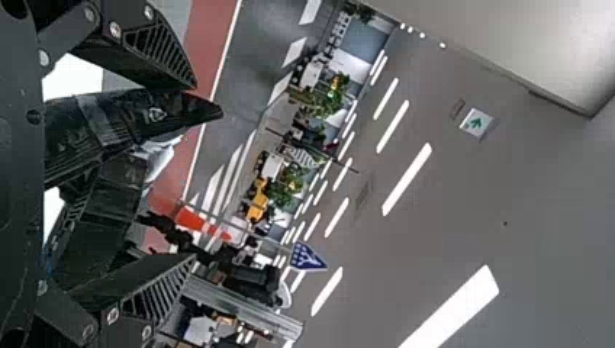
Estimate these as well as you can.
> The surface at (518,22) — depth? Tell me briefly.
1.84 metres.
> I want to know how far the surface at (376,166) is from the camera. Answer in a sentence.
The depth is 6.57 metres.
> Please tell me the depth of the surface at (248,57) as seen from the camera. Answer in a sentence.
The surface at (248,57) sits about 4.09 metres away.
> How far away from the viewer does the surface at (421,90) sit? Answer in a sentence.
I'd estimate 5.99 metres.
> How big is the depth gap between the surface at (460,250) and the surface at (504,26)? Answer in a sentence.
The surface at (460,250) is 0.84 metres farther back.
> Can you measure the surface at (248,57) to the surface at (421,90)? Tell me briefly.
About 3.51 metres.
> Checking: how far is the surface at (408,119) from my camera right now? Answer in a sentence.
The depth is 5.96 metres.
